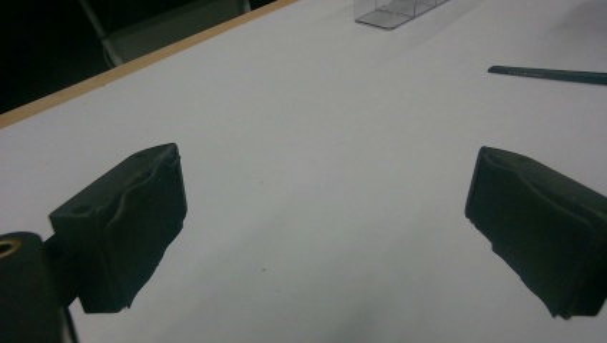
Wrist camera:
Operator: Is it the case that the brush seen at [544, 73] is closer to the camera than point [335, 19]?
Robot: Yes
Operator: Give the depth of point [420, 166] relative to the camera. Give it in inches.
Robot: 7.9 in
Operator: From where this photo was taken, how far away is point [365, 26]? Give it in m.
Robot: 0.375 m
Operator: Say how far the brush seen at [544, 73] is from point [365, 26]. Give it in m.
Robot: 0.199 m
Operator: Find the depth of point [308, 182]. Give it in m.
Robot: 0.202 m
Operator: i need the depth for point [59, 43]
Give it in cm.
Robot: 130.0 cm
